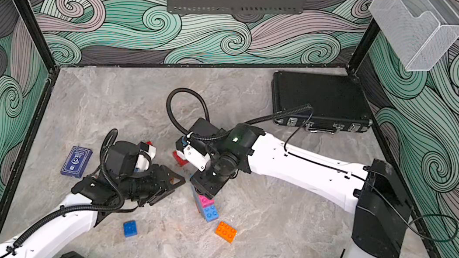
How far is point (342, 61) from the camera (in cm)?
127.4
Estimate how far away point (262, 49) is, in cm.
123.2
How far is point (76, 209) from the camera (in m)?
0.56
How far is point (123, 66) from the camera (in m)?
1.25
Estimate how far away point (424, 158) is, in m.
0.92
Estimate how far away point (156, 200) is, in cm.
75.0
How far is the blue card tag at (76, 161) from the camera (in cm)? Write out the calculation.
Actual size ≈ 9.4 cm
Opposite edges: (70, 176), (82, 146)
Size in pixels = sqrt((82 - 70)^2 + (176 - 146)^2) = 32 px
Focal length ≈ 320 px
Distance = focal length * actual size / size in pixels = 320 * 9.4 / 32 = 94.0 cm
